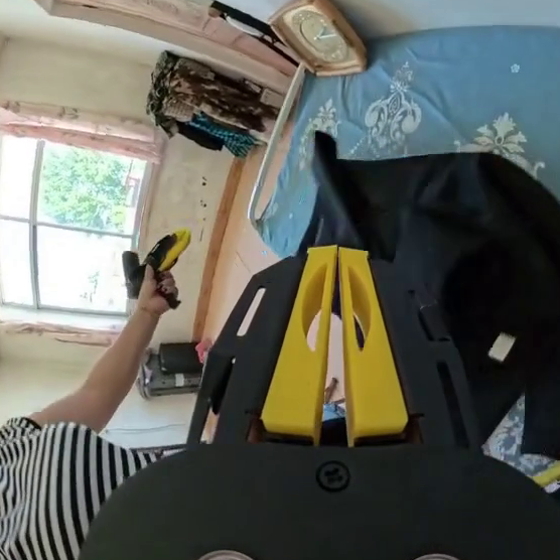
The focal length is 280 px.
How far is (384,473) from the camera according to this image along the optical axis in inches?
1.76

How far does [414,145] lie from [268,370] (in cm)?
69.4

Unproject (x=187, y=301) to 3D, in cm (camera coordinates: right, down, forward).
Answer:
(-95.7, 22.7, 289.4)

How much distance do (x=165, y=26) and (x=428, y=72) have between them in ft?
4.878

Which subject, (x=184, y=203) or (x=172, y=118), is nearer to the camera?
(x=172, y=118)

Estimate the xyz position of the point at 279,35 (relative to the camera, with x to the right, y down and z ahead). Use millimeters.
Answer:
(-46, -844, 771)

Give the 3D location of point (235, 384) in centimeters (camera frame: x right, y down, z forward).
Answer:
(-1.2, 2.7, 7.2)

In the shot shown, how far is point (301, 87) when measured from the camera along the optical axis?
37.59 inches

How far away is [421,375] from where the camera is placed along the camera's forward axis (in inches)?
2.57

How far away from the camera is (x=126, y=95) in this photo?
71.91 inches

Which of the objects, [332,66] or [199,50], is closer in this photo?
[332,66]

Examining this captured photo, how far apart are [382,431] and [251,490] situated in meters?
0.032

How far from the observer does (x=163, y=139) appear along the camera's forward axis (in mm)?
2106

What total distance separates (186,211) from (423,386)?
2.663 metres

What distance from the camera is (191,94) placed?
5.029ft

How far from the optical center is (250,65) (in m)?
1.468

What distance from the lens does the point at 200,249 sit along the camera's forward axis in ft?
8.837

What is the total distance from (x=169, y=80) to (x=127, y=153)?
2.565 feet

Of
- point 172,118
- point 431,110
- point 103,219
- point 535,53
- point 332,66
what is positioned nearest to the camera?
point 535,53

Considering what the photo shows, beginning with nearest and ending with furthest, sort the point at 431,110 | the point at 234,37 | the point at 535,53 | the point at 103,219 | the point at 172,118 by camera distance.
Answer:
the point at 535,53, the point at 431,110, the point at 234,37, the point at 172,118, the point at 103,219

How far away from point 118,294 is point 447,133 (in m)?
3.054

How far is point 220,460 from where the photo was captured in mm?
52

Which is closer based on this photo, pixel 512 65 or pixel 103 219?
pixel 512 65
